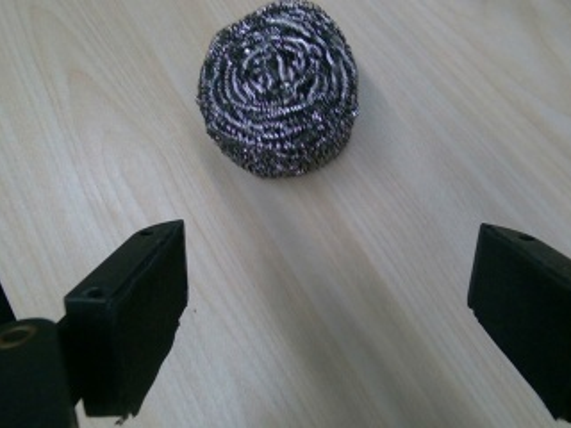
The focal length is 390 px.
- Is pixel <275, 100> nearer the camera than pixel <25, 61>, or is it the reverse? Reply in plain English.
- Depth-wise, of pixel <275, 100> and pixel <25, 61>, the nearer is pixel <275, 100>.
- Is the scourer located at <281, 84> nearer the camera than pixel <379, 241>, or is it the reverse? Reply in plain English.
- Depth-wise, of the scourer located at <281, 84> and pixel <379, 241>, the nearer is the scourer located at <281, 84>.
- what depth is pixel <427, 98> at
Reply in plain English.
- The distance from the camera to pixel <427, 98> comes out to 16.0 centimetres.
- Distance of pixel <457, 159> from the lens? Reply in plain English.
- The distance from the camera to pixel <457, 159> is 15.4 centimetres.
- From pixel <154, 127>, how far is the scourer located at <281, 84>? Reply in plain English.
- distance from pixel <154, 127> to the scourer located at <281, 84> is roughly 7.2 centimetres
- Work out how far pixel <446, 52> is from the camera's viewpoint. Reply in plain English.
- Looking through the camera, pixel <446, 52> is about 16.3 centimetres away.
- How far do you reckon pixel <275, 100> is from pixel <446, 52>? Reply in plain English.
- The estimated distance from pixel <446, 52> to pixel <275, 100> is 8.7 centimetres.
